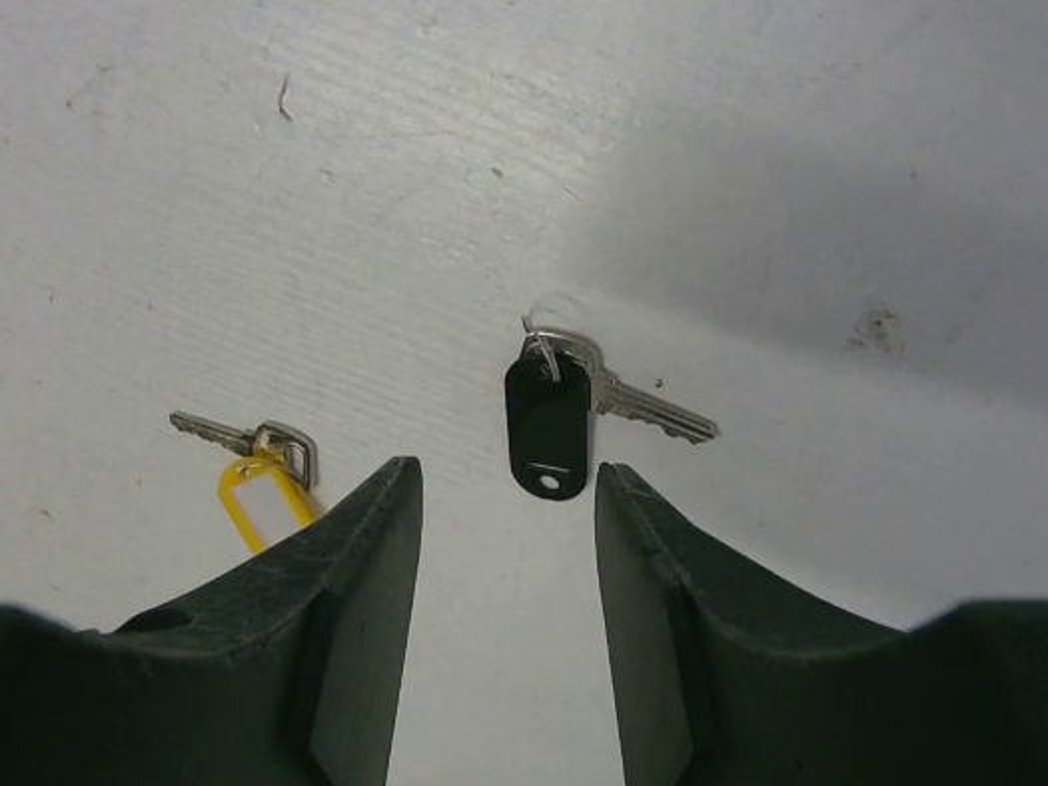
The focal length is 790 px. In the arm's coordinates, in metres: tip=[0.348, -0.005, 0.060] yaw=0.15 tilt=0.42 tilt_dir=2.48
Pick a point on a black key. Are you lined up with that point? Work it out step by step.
Black key: at (547, 411)
Where the gripper would land: (575, 336)
Gap right in the picture: about -0.006 m
Gap up in the picture: about -0.022 m
Picture right, in the arm's axes = (cos(yaw), sin(yaw)) = (cos(0.15), sin(0.15)) = (0.989, 0.149)
Picture up, in the arm's axes = (-sin(yaw), cos(yaw)) = (-0.149, 0.989)
Move = gap right * picture right + gap up * picture up = -0.006 * (0.989, 0.149) + (-0.022) * (-0.149, 0.989) = (-0.003, -0.023) m
New position = tip + move = (0.348, -0.005) + (-0.003, -0.023) = (0.345, -0.028) m
Length of the move = sqrt((-0.003)^2 + (-0.023)^2) = 0.023 m
Lined up (within 0.02 m)? 0.023 >= 0.02, so no
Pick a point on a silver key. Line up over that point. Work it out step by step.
Silver key: at (617, 397)
Where the gripper would land: (575, 336)
Gap right in the picture: about 0.011 m
Gap up in the picture: about -0.016 m
Picture right, in the arm's axes = (cos(yaw), sin(yaw)) = (cos(0.15), sin(0.15)) = (0.989, 0.149)
Picture up, in the arm's axes = (-sin(yaw), cos(yaw)) = (-0.149, 0.989)
Move = gap right * picture right + gap up * picture up = 0.011 * (0.989, 0.149) + (-0.016) * (-0.149, 0.989) = (0.013, -0.014) m
New position = tip + move = (0.348, -0.005) + (0.013, -0.014) = (0.361, -0.019) m
Length of the move = sqrt(0.013^2 + (-0.014)^2) = 0.019 m
Lined up before the move (within 0.02 m)? 0.019 < 0.02, so yes
